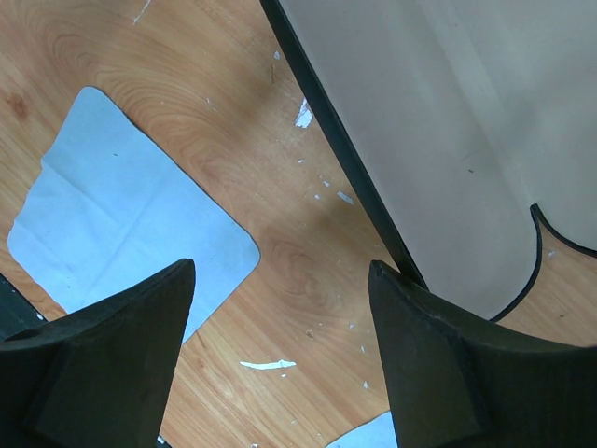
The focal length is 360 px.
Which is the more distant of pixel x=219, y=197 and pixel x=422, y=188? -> pixel x=219, y=197
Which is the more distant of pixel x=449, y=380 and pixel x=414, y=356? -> pixel x=414, y=356
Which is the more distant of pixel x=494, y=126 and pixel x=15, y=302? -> pixel x=15, y=302
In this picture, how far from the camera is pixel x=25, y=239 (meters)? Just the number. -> 0.237
